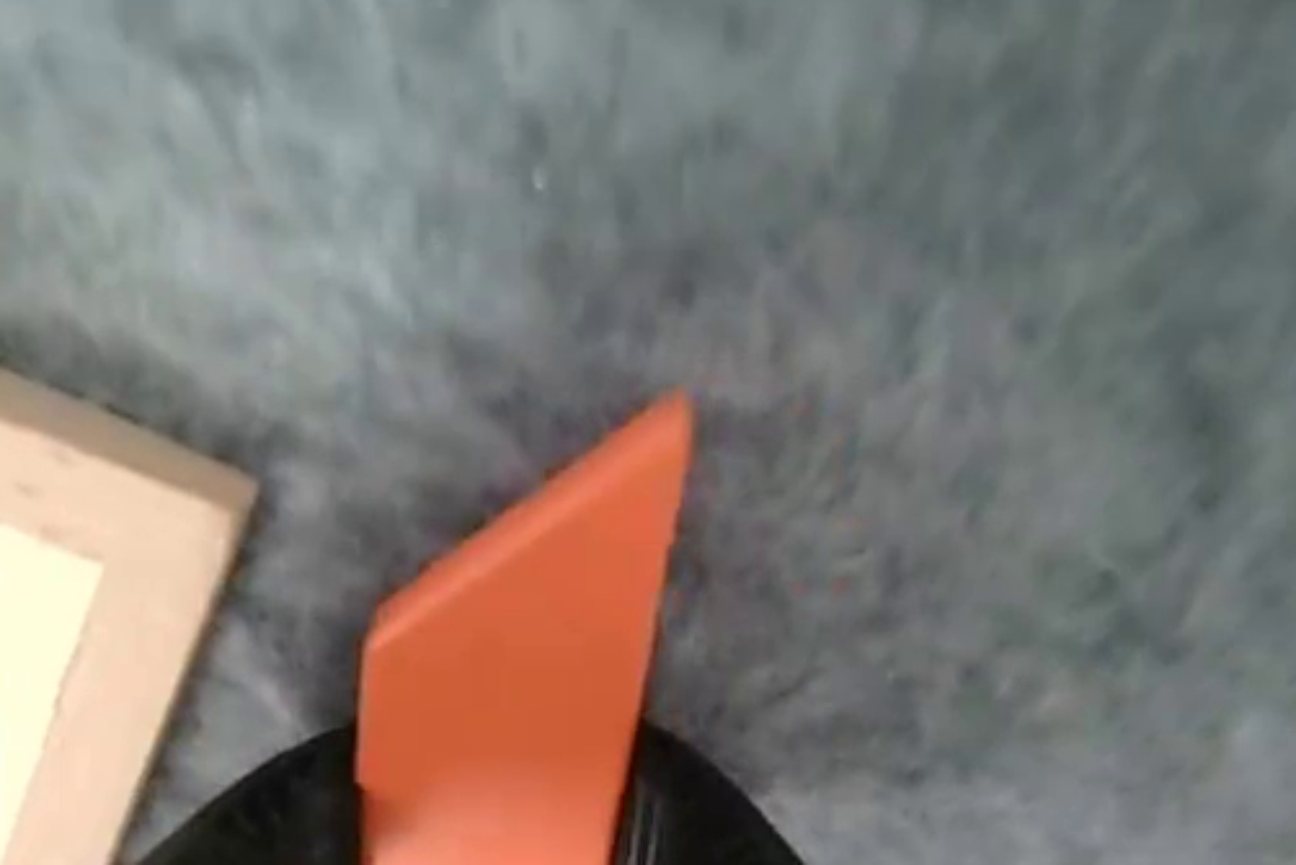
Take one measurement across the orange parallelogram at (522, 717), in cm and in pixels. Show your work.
True span: about 2.5 cm
Endpoints: (363, 686), (631, 739)
Span in the image = sqrt((631 - 363)^2 + (739 - 686)^2) = 273 px
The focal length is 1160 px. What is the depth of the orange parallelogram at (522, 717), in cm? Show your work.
Distance from the camera = focal length * true span / span in the image = 1160 * 2.5 / 273 = 10.6 cm
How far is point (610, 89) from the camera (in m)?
0.090
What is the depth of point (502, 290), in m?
0.096
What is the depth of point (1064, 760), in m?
0.116
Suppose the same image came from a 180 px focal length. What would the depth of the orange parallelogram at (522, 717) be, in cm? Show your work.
Distance from the camera = focal length * true span / span in the image = 180 * 2.5 / 273 = 1.6 cm
